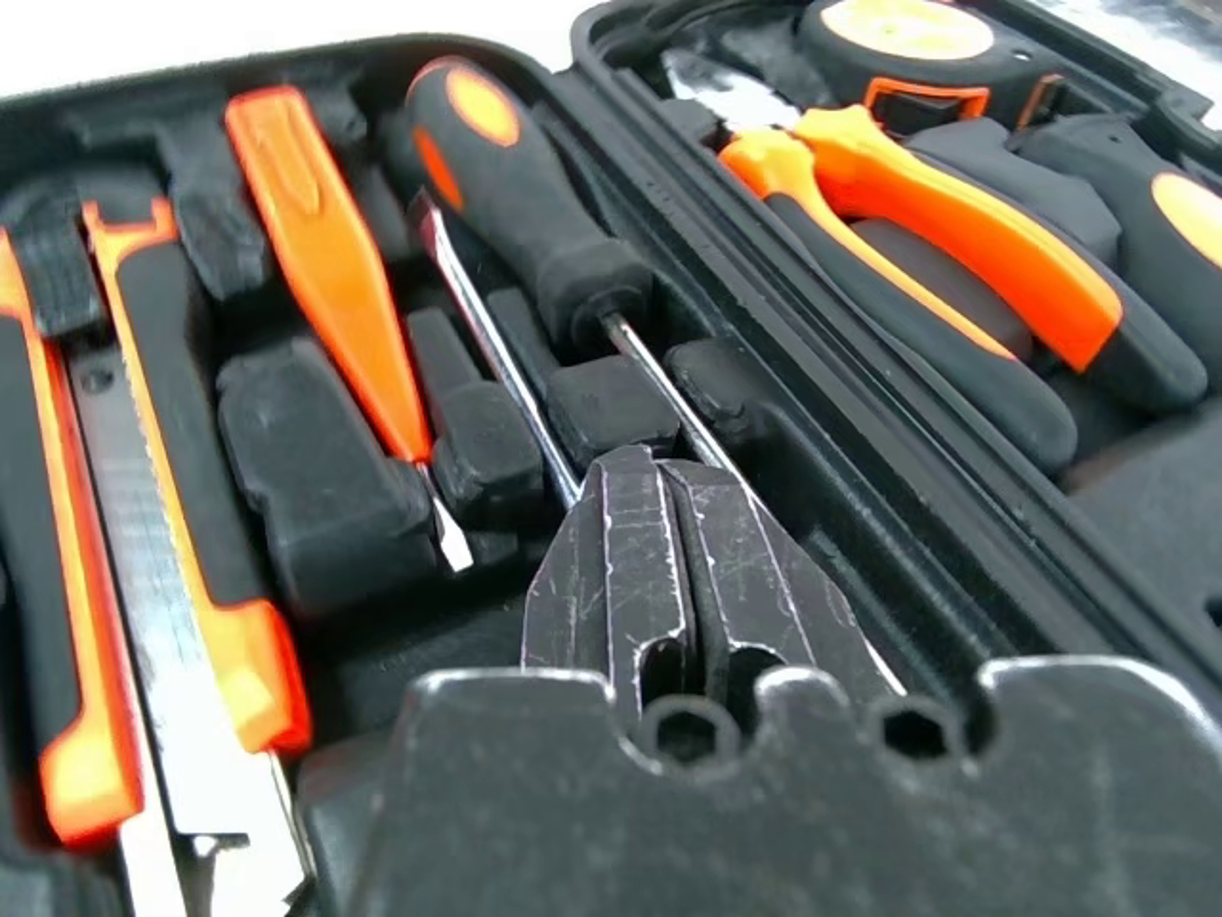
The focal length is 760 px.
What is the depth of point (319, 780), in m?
0.093
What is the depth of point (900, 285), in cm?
14.3
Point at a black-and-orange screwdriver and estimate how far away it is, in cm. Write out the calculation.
Pixel: (506, 182)
Endpoints: (541, 312), (625, 243)
Size in the image = √((625 − 541)² + (312 − 243)²) = 109 px
True size ≈ 2.2 cm
Depth = focal length × true size / size in the image = 760 × 2.2 / 109 = 15.3 cm
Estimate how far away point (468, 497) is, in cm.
11.6
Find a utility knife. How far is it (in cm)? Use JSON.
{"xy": [163, 518], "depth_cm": 11.7}
